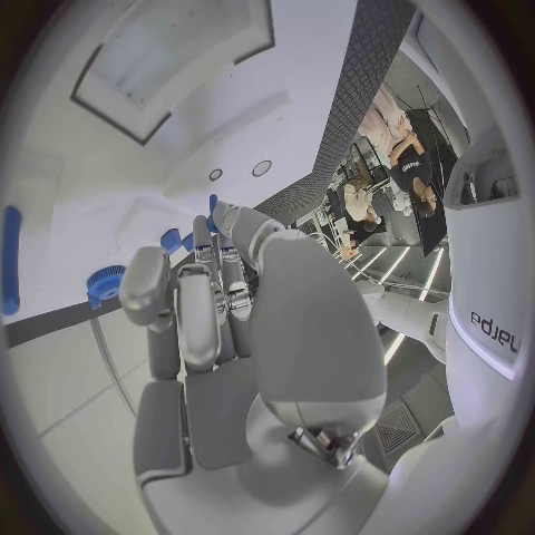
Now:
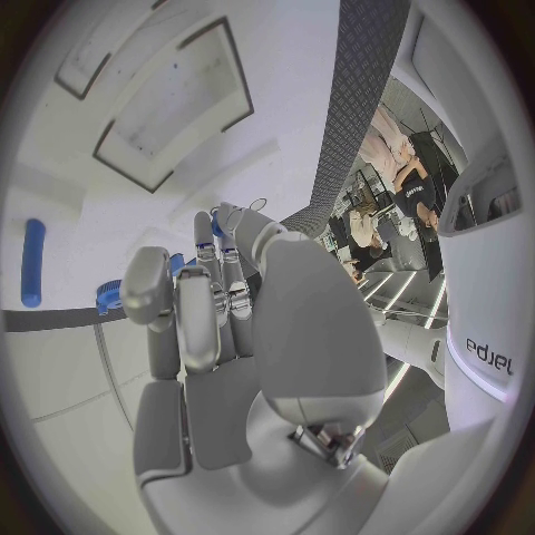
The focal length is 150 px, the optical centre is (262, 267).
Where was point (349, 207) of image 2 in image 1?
[343, 181]
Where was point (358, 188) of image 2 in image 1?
[352, 162]
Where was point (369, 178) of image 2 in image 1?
[364, 152]
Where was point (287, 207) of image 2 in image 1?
[290, 174]
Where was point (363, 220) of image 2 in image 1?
[358, 193]
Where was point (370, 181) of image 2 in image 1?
[365, 154]
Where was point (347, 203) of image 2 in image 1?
[341, 176]
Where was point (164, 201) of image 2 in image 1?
[157, 161]
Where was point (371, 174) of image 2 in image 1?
[366, 147]
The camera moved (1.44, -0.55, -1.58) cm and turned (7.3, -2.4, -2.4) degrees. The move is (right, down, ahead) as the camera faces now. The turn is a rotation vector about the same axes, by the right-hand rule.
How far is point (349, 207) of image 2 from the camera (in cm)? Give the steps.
Match in image 1: (343, 181)
Lens distortion: too large to triangulate
Estimated depth ≈ 208.0 cm
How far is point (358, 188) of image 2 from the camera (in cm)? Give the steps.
Match in image 1: (352, 162)
Lens distortion: too large to triangulate
Estimated depth ≈ 185.8 cm
